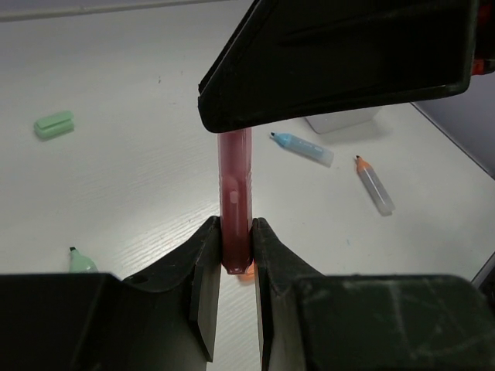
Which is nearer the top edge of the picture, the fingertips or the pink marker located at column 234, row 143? the pink marker located at column 234, row 143
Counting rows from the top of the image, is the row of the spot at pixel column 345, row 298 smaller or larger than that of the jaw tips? larger
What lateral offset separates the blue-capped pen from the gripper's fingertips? 6.7 centimeters right
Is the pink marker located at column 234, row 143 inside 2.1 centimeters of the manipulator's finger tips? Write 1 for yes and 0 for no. 0
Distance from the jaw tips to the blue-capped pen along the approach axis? ~26.2 centimeters
